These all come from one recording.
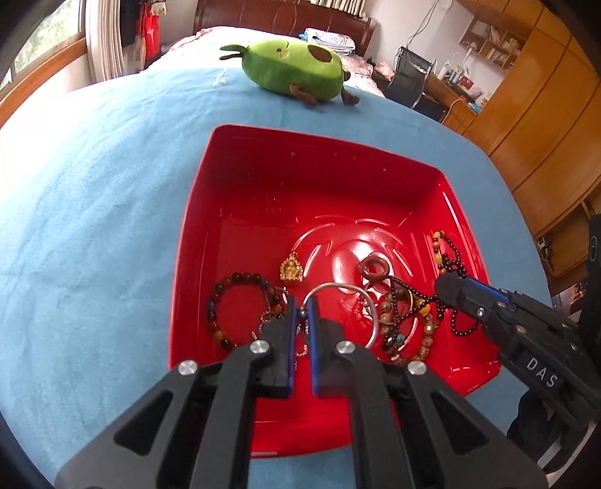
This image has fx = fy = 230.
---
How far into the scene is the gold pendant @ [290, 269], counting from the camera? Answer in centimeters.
19.2 cm
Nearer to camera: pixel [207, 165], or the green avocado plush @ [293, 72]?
Pixel [207, 165]
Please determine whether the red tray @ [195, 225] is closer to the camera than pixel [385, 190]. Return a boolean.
True
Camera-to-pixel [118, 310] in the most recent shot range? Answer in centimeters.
14.0 cm
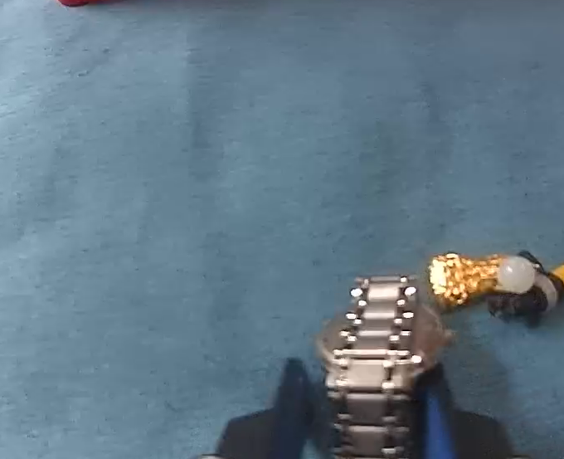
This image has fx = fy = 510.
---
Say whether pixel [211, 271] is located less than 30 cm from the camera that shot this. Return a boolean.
True
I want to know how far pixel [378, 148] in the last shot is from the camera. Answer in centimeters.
15.7 cm
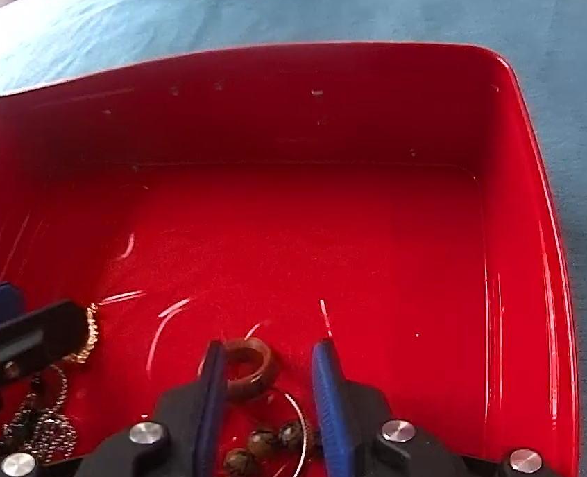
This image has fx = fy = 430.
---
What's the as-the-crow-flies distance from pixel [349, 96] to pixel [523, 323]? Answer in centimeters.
10.5 cm
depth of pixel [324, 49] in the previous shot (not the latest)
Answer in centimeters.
18.0 cm
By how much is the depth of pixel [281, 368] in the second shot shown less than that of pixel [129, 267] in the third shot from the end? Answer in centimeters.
3.2 cm
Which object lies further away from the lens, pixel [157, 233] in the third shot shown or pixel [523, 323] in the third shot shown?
Pixel [157, 233] in the third shot shown
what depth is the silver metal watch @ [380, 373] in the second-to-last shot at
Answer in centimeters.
10.3 cm
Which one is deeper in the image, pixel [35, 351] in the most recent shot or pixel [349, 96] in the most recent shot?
Pixel [349, 96] in the most recent shot
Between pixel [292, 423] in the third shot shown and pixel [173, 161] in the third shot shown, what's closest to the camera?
Pixel [292, 423] in the third shot shown
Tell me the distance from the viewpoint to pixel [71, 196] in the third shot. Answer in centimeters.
22.2 cm
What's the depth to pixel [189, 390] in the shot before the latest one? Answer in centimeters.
12.5 cm
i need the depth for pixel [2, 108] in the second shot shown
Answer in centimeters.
17.8 cm
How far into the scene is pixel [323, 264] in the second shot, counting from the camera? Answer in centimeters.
14.0 cm
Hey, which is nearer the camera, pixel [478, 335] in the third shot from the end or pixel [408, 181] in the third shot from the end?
Pixel [478, 335] in the third shot from the end
